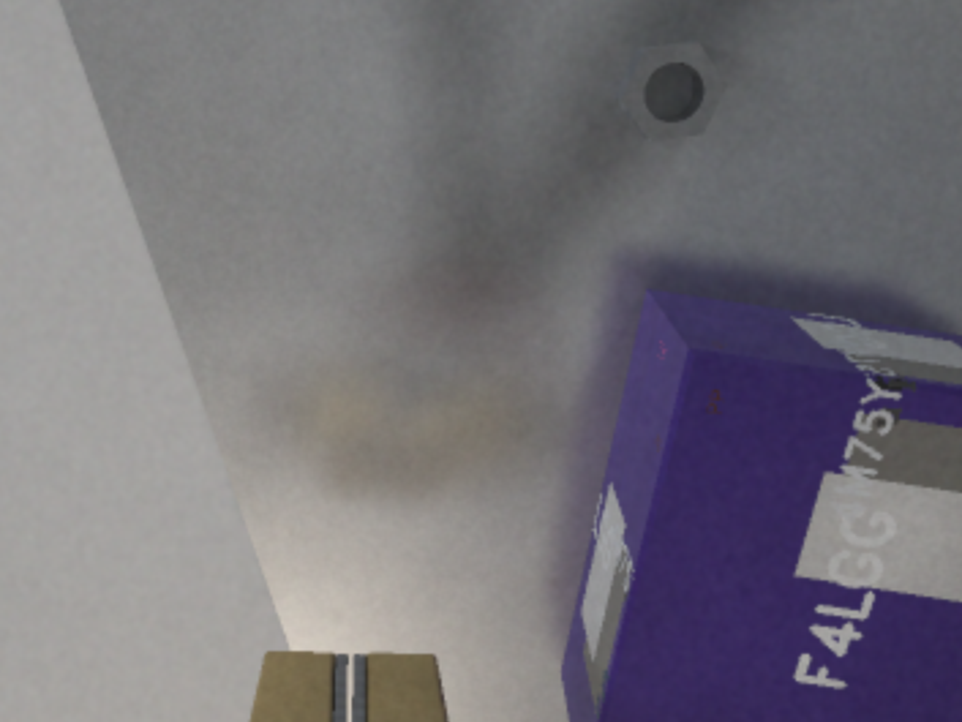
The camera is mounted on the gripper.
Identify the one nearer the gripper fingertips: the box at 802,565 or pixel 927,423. The closer one is the box at 802,565.
